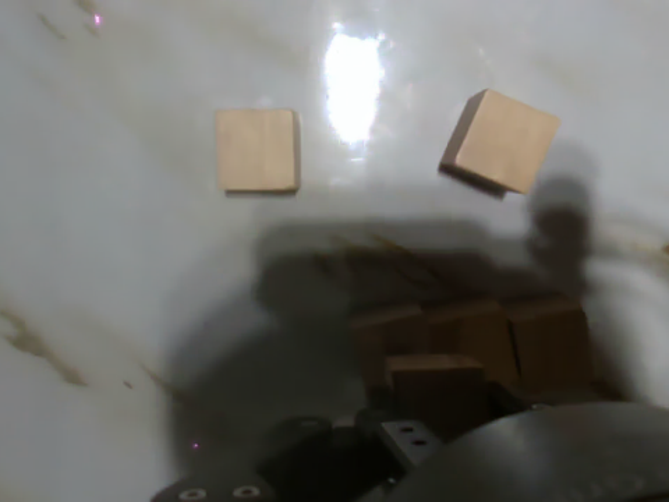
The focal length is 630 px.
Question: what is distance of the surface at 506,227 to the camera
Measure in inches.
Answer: The surface at 506,227 sits about 10.6in away.

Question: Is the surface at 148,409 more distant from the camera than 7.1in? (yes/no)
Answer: yes

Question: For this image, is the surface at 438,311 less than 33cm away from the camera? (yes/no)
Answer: yes

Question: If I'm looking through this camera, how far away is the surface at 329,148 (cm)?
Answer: The depth is 26.3cm.

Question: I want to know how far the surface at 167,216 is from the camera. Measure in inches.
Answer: 10.5in from the camera.

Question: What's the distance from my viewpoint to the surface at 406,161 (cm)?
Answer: Somewhere near 26.4cm.

